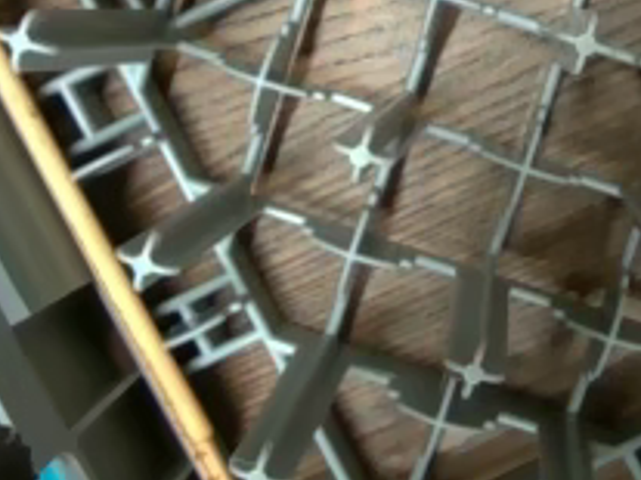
Q: How far into the scene is the point at (236, 348), counting from the camera? A rough figure will do. Spell it out.
A: Thirty-two centimetres.
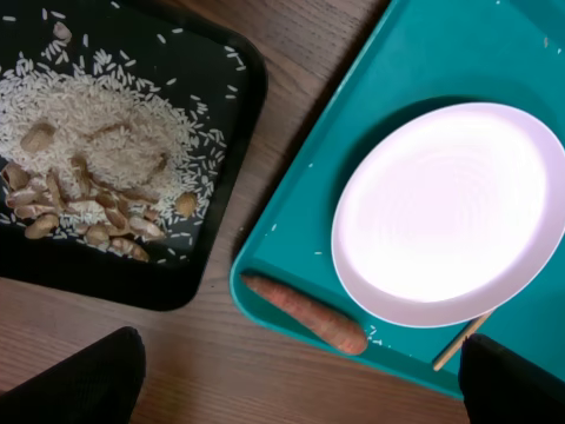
Q: How far into the scene is the point at (267, 161), counting from the camera? A rough figure will do. Spell it out.
A: Twenty-seven centimetres.
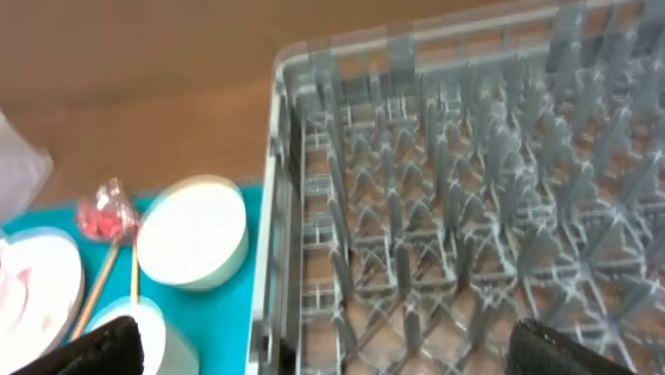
Q: How far into the scene is the point at (639, 214), counting from the camera? A rough figure will do. Spell it out.
A: Thirty-seven centimetres.
